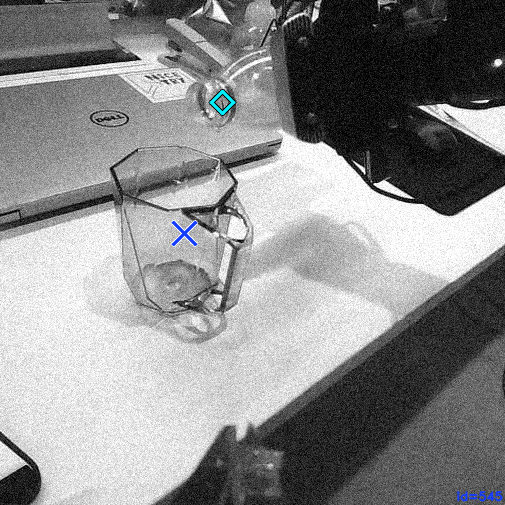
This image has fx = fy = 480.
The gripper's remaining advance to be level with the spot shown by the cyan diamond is 28 centimeters.
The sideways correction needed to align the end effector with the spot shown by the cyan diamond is 4 centimeters left.
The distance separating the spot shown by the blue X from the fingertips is 22 centimeters.
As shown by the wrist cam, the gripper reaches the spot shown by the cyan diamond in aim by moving up.
